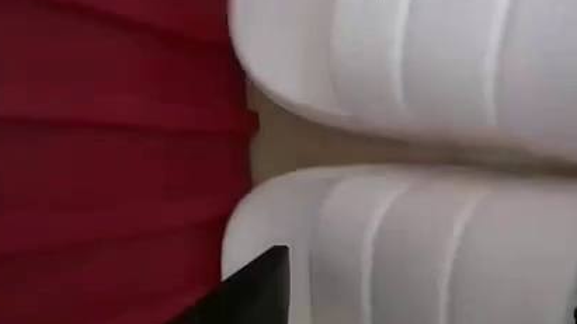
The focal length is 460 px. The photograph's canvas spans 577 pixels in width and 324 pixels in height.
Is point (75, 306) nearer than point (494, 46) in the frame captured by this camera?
No

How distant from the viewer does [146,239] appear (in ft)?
0.47

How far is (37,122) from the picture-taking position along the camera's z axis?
12.0 cm

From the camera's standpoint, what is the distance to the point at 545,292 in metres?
0.07

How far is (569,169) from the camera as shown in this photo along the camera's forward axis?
0.10m

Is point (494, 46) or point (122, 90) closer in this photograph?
point (494, 46)

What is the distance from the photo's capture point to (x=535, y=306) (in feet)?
0.25

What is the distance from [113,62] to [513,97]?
0.349ft

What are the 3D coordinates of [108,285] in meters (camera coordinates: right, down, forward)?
(-0.050, 0.035, 0.134)

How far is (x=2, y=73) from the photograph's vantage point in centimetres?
11.4

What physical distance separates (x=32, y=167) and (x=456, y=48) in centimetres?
10.5

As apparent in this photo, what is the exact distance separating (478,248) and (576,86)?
38 mm

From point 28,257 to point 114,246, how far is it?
0.072ft

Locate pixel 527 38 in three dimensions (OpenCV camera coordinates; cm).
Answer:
(4.9, -2.5, 8.8)

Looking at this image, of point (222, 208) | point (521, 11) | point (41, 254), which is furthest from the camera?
point (222, 208)

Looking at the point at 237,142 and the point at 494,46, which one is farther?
the point at 237,142

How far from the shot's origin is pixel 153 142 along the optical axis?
0.476 feet

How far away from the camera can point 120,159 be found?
13.7cm

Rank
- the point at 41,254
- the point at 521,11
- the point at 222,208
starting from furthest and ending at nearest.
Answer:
the point at 222,208
the point at 41,254
the point at 521,11

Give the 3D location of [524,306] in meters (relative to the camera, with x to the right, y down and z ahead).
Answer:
(0.044, 0.027, 0.079)

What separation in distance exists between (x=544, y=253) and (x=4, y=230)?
4.71 inches

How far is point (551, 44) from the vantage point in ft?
0.28

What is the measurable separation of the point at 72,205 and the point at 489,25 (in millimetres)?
112
